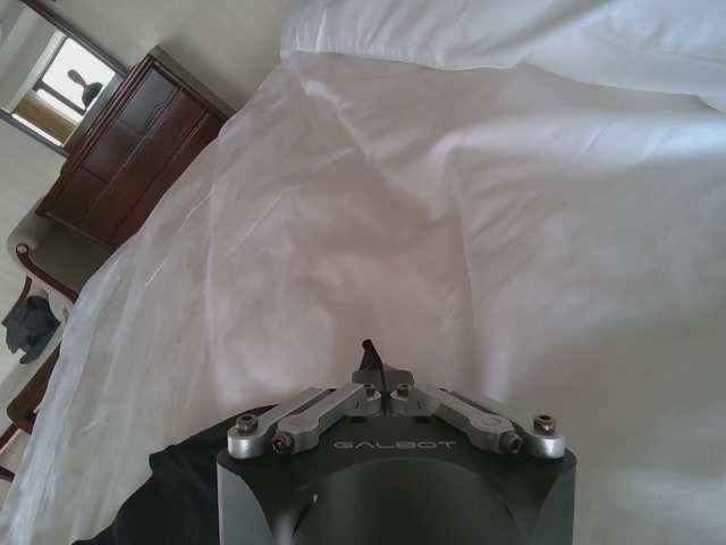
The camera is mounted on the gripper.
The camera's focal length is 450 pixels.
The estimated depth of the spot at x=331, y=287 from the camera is forty-one centimetres.
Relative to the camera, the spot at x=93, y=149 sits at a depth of two hundred forty-six centimetres.
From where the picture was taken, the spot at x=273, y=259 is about fifty-one centimetres away.
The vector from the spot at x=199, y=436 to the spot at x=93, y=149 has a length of two hundred fifty-eight centimetres.
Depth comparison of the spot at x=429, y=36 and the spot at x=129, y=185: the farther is the spot at x=129, y=185.
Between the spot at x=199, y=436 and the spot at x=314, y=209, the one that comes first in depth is the spot at x=199, y=436.
